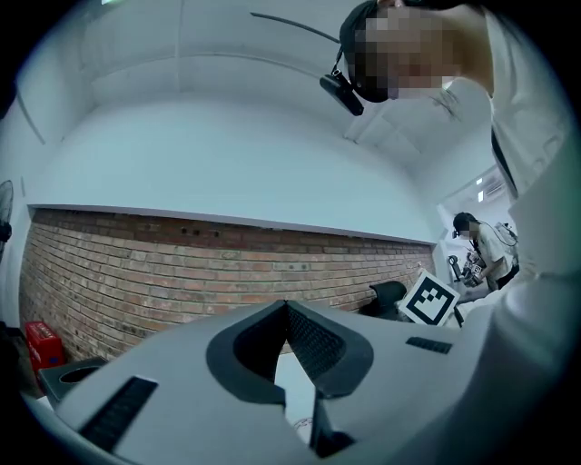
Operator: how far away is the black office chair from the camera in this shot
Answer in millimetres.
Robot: ~758 mm
